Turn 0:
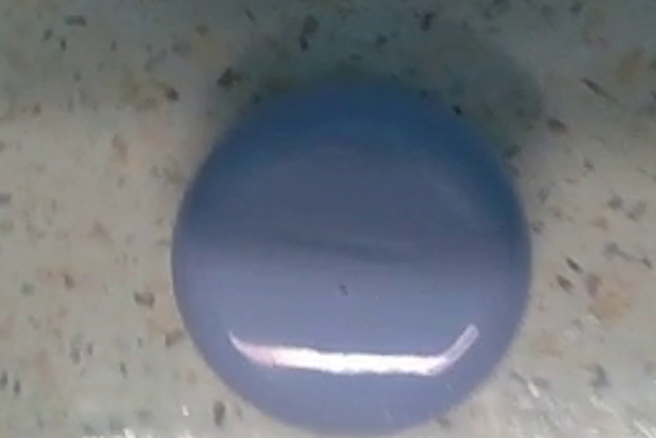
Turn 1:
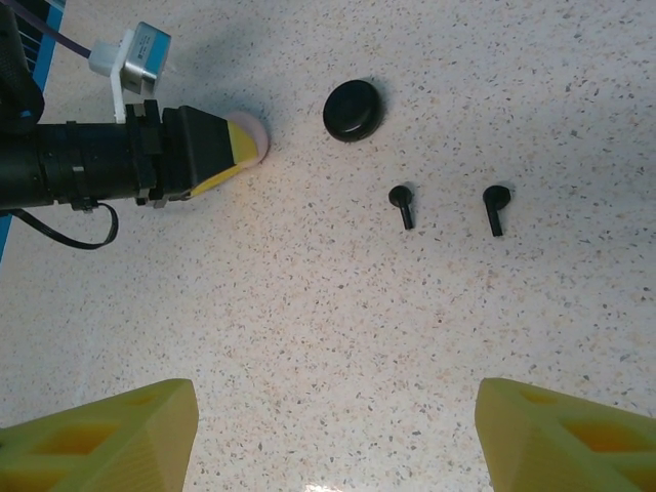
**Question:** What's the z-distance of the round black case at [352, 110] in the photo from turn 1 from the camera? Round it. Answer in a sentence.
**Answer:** The round black case at [352, 110] in the photo from turn 1 sits about 0.31 meters away.

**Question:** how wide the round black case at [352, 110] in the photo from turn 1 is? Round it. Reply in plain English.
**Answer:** The round black case at [352, 110] in the photo from turn 1: about 0.05 meters.

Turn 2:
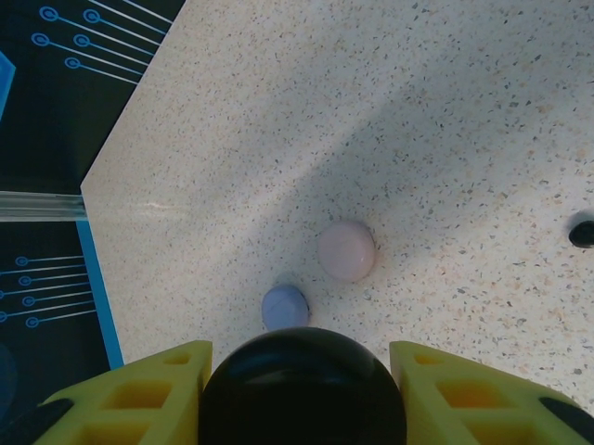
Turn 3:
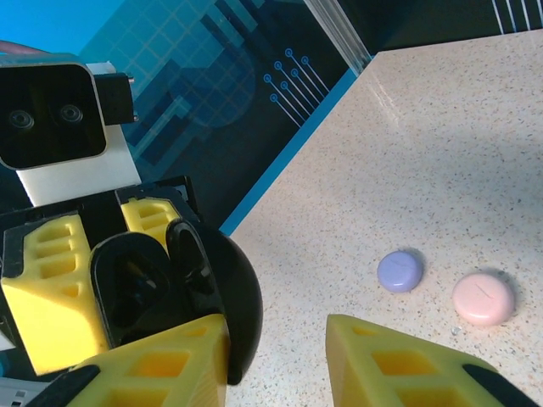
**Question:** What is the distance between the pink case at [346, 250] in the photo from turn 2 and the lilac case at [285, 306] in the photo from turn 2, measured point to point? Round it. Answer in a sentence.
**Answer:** They're about 0.08 meters apart.

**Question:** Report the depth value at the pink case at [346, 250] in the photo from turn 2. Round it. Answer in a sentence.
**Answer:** Its depth is about 0.28 meters.

